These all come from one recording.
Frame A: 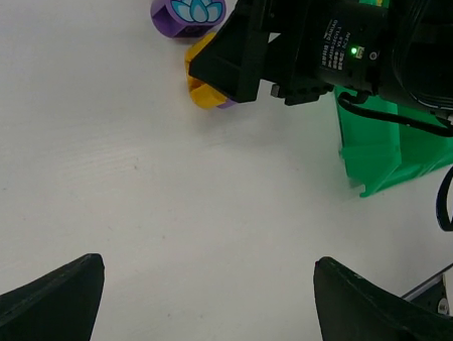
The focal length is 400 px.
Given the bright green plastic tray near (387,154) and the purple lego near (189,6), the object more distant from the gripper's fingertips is the bright green plastic tray.
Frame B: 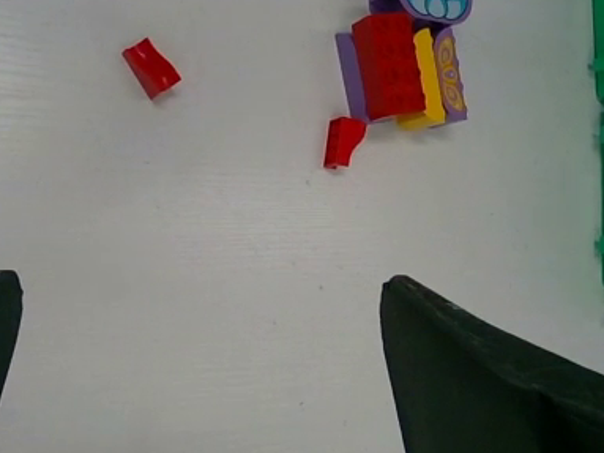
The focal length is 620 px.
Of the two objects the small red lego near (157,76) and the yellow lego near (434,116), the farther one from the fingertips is the yellow lego.
